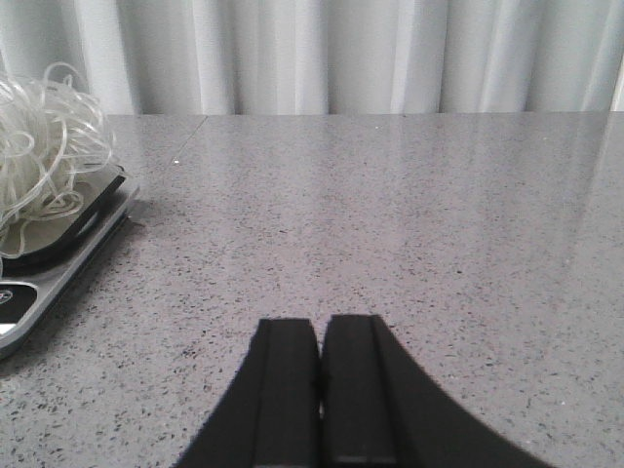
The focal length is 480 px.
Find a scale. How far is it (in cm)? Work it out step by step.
Pixel: (61, 244)
Edge pixels: (23, 232), (74, 274)
Size in pixels = sqrt((74 - 23)**2 + (274 - 232)**2) = 66 px
Actual size ~ 3.9 cm
Depth = focal length * actual size / size in pixels = 480 * 3.9 / 66 = 28.4 cm
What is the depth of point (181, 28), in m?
0.65
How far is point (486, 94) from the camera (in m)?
0.68
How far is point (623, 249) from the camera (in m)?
0.33
